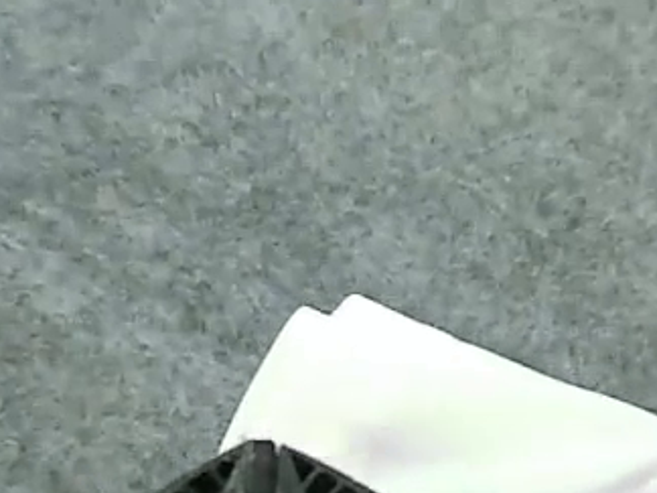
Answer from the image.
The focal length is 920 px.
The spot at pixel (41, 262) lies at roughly 0.16 m from the camera.
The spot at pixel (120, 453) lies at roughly 0.15 m from the camera.
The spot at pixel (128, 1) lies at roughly 0.17 m from the camera.
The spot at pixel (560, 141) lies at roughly 0.16 m from the camera.
